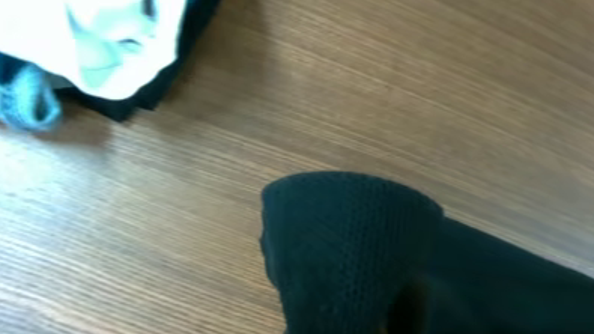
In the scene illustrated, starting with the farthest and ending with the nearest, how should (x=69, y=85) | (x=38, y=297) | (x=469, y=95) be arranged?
(x=469, y=95) > (x=38, y=297) > (x=69, y=85)

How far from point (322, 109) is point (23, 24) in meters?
0.17

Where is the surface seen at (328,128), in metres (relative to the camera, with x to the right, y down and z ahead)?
(0.021, -0.025, 0.315)

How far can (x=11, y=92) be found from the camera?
241 millimetres

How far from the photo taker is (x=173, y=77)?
0.28m

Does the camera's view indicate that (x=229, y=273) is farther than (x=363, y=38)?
No

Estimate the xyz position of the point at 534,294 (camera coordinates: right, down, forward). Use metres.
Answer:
(0.156, 0.084, 0.310)

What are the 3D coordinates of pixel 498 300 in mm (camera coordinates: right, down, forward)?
(130, 86, 307)

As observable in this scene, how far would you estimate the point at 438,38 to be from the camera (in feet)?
1.10

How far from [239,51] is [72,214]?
0.446 ft

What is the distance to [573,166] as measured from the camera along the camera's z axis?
33.8cm

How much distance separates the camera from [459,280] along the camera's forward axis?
0.999 ft

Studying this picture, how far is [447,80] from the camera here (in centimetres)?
33.1

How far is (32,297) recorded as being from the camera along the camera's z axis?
278 mm

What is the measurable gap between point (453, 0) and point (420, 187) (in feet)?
0.46

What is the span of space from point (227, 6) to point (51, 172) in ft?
0.47

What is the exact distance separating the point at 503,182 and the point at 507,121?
0.04 meters

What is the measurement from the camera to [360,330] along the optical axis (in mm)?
76

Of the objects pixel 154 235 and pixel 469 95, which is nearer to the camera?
pixel 154 235

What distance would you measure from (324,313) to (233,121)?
23.6cm

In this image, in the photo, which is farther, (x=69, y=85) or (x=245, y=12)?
(x=245, y=12)

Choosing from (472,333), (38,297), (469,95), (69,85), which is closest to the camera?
(69,85)

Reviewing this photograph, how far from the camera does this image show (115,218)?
0.949ft
